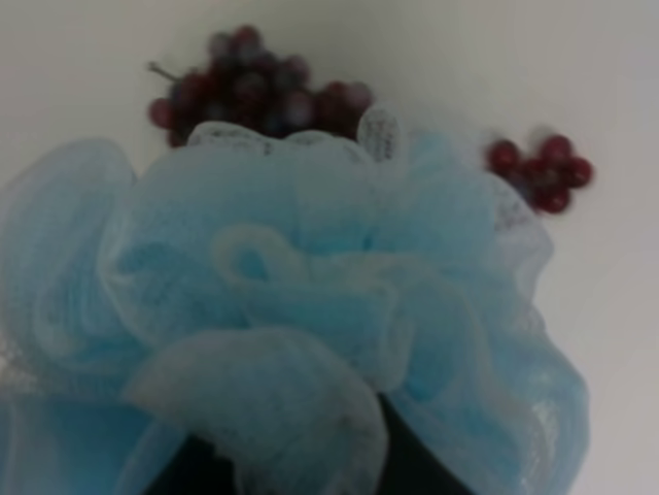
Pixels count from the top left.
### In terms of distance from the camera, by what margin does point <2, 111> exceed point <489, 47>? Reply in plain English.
Depth difference is 2.7 inches.

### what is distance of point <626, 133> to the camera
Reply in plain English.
Somewhere near 14.4 inches.

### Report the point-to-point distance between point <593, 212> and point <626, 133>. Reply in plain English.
Approximately 2.0 inches.

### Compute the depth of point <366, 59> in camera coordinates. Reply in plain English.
15.9 inches, roughly.

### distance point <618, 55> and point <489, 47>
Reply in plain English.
Just about 2.9 inches.

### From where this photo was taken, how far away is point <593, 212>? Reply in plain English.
14.3 inches.

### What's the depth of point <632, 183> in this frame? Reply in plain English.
Point <632, 183> sits about 14.2 inches away.

